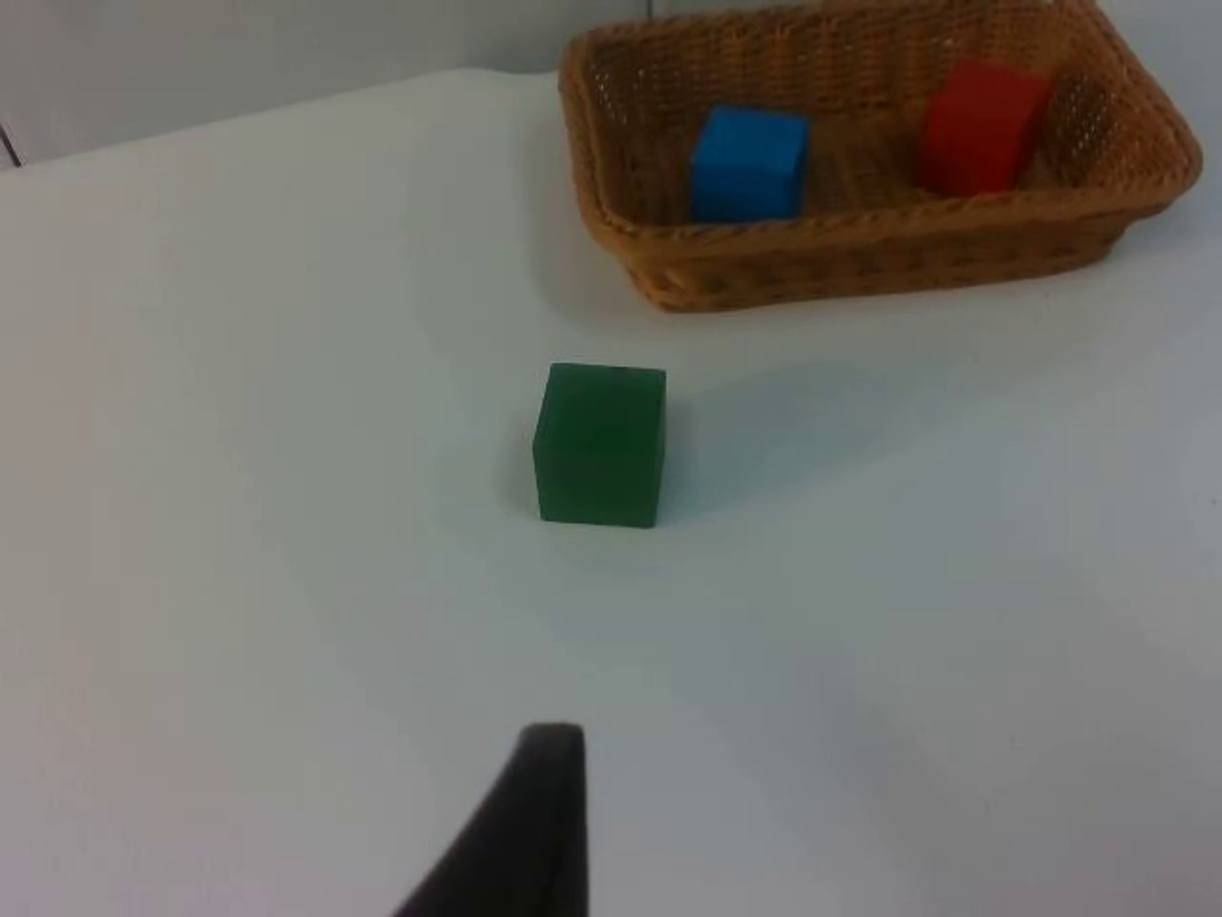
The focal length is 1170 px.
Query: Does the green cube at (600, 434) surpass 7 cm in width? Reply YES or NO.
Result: NO.
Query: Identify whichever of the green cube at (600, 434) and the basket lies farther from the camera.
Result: basket
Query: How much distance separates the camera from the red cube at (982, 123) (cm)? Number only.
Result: 58.0
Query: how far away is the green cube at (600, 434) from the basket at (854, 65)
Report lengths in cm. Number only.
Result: 31.8
